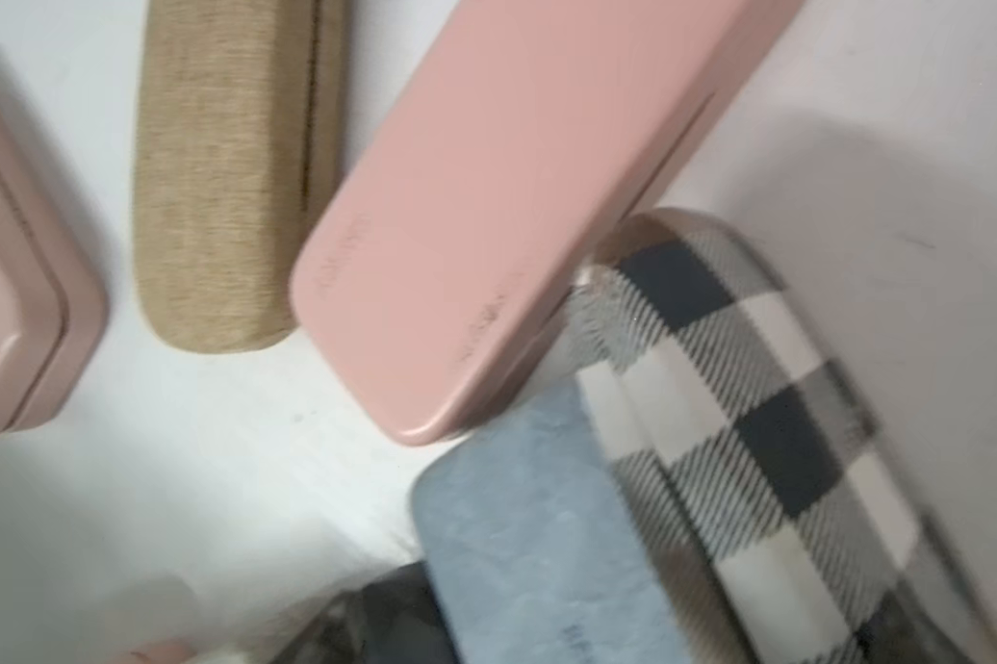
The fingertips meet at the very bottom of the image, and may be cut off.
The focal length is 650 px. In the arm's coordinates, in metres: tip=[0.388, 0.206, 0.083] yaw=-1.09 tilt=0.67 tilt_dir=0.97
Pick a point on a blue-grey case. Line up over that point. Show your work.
Blue-grey case: pixel (553, 585)
Spot straight below the gripper: (705, 506)
Error right in the image ≈ -0.019 m
Error up in the image ≈ -0.005 m
Image right, in the arm's axes = (cos(yaw), sin(yaw)) = (cos(-1.09), sin(-1.09)) = (0.462, -0.887)
Image up, in the arm's axes = (-sin(yaw), cos(yaw)) = (0.887, 0.462)
Move = error right × image right + error up × image up = -0.019 × (0.462, -0.887) + (-0.005) × (0.887, 0.462) = (-0.013, 0.015) m
New position = tip + move = (0.388, 0.206) + (-0.013, 0.015) = (0.375, 0.221) m
Length of the move = √((-0.013)² + 0.015²) = 0.01985 m
Lined up to begin with (within 0.02 m)? 0.01985 < 0.02, so yes
